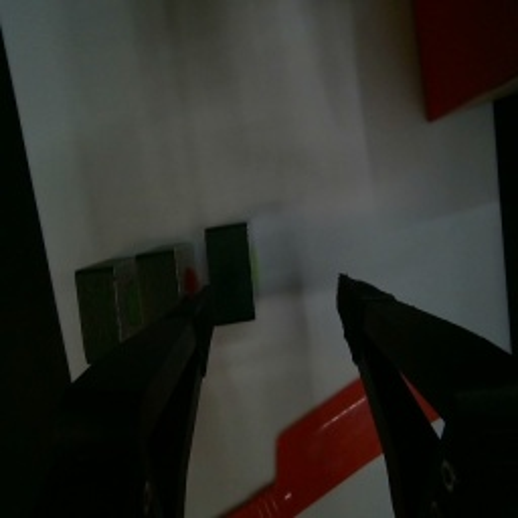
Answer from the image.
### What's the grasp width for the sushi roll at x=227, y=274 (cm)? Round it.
2 cm

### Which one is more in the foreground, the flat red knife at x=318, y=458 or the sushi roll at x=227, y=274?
the sushi roll

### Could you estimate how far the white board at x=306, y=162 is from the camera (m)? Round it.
0.19 m

